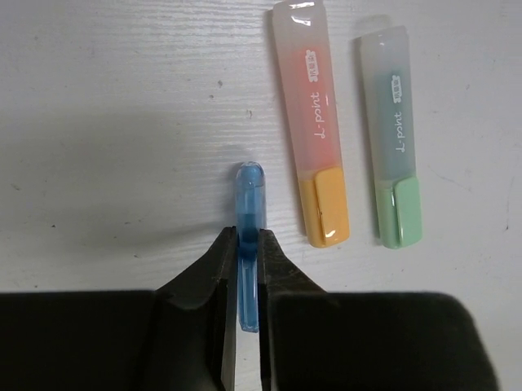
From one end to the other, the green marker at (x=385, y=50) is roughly 113 millimeters.
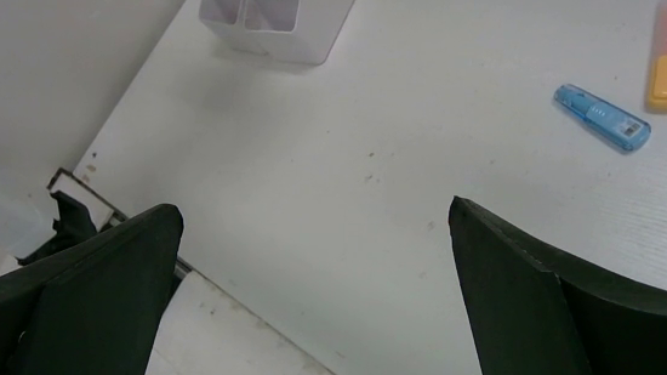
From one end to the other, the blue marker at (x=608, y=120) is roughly 85 millimeters.
